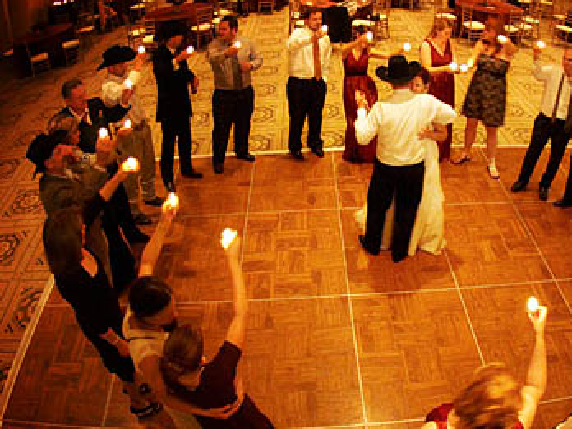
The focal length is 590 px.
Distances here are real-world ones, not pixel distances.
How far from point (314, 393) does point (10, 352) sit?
225 centimetres

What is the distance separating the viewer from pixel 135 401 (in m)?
3.91

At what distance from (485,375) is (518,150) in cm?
537

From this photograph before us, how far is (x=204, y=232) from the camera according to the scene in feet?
18.4

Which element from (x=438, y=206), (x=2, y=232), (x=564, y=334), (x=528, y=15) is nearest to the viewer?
(x=564, y=334)

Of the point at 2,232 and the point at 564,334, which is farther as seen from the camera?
the point at 2,232

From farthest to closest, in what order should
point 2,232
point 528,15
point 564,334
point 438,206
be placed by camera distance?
point 528,15 → point 2,232 → point 438,206 → point 564,334

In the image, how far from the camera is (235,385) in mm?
2660

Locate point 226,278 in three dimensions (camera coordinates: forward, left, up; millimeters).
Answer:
(4984, 475, -537)

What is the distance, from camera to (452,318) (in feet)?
14.3

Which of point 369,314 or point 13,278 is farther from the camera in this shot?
point 13,278

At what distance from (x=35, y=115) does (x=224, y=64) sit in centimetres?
398

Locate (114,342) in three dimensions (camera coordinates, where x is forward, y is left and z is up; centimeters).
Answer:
(365, 99, -77)

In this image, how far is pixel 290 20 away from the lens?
12.8 metres

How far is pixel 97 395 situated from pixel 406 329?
216 cm

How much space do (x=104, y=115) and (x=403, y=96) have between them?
99.2 inches

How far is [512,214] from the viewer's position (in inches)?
217

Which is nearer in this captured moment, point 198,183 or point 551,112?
point 551,112

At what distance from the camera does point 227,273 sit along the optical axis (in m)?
4.99

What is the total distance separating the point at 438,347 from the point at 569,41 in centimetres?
961

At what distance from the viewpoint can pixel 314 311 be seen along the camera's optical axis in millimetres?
4537

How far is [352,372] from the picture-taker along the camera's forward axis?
399 centimetres

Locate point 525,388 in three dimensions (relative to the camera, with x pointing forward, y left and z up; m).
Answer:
(2.29, -0.99, -0.73)
